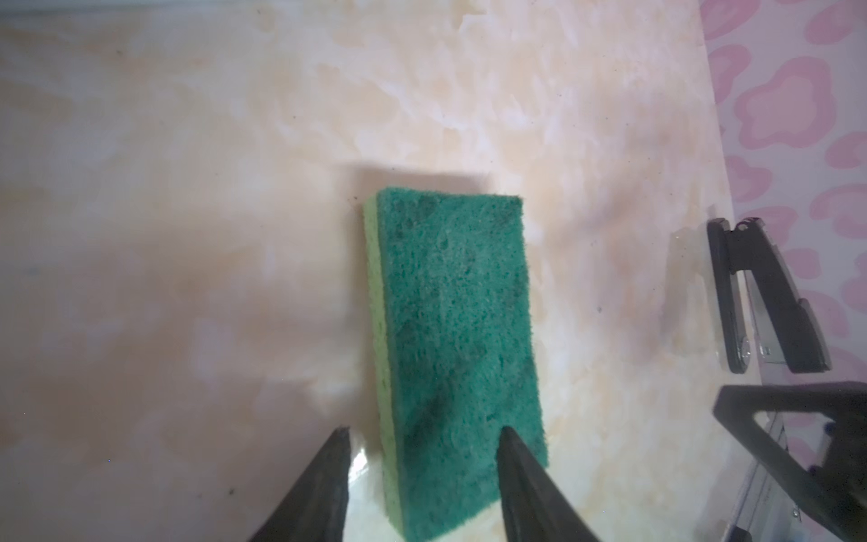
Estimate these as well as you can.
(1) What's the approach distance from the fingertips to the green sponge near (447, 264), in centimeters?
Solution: 4.1
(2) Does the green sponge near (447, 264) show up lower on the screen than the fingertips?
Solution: no
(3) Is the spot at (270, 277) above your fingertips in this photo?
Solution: yes
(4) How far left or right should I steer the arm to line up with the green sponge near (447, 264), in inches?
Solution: right by 0.4
